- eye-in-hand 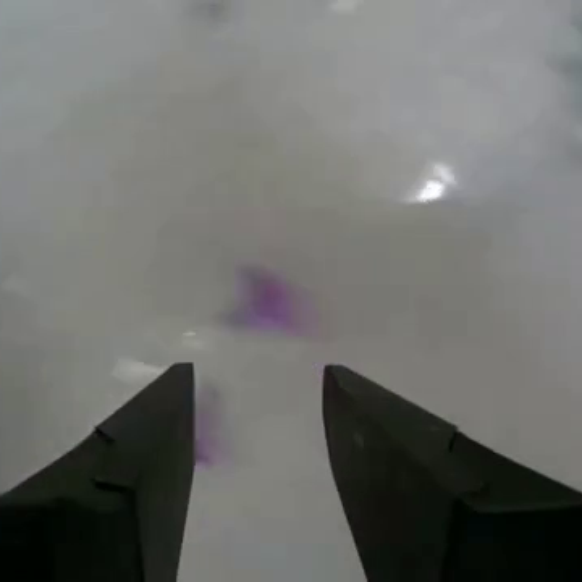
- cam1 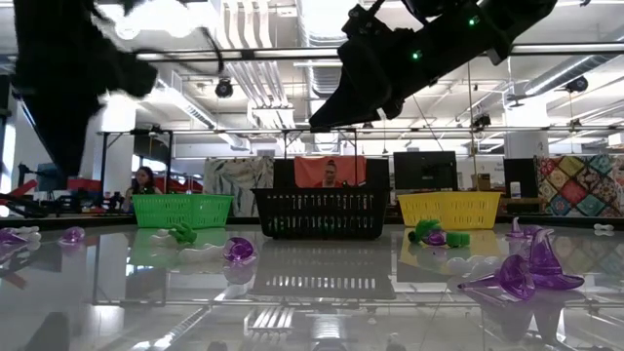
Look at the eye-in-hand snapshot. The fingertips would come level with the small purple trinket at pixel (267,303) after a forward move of 63 millimeters.
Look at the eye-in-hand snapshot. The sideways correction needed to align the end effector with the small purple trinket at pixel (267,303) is 7 millimeters right.
